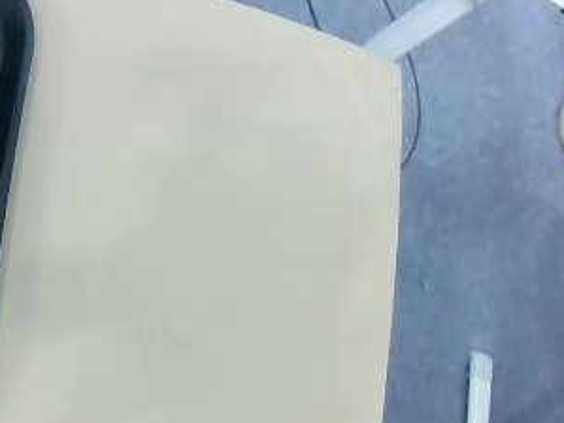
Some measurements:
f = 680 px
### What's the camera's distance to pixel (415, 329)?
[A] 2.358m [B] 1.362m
[B]

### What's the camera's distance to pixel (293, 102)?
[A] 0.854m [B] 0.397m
[B]

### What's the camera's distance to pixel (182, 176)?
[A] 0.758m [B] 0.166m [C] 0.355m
[C]

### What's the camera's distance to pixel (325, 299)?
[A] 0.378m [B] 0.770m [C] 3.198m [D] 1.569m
[A]

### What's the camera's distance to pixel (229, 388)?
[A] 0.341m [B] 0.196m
[A]

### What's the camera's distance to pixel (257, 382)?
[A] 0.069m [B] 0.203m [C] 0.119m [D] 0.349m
[D]

